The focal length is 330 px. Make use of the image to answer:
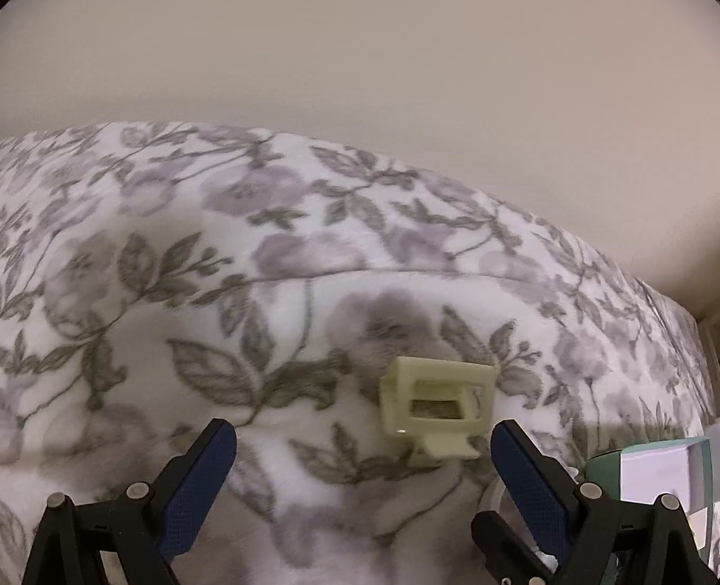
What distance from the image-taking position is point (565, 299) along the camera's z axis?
0.24 meters

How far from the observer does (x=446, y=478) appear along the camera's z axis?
13.9cm

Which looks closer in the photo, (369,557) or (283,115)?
(369,557)

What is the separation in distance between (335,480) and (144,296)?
14.3cm

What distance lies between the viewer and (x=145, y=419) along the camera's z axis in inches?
4.77

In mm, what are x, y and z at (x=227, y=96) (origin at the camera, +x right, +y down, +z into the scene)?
(-126, -194, 257)

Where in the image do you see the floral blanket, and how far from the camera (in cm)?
[203,313], 15.8 cm

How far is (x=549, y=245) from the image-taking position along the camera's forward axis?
27.2cm

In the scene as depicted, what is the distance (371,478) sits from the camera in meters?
0.13

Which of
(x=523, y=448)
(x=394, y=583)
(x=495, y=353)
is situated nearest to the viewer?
(x=523, y=448)

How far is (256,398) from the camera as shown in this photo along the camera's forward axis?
0.14 m

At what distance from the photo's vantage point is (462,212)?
26.0cm

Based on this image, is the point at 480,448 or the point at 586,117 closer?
the point at 480,448

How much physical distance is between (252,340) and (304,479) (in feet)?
0.23

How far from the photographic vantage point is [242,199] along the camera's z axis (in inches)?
8.39

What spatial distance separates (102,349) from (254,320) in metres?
0.09

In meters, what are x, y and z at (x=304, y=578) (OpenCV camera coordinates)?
(-0.025, 0.122, 0.098)

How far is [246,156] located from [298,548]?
0.27 metres
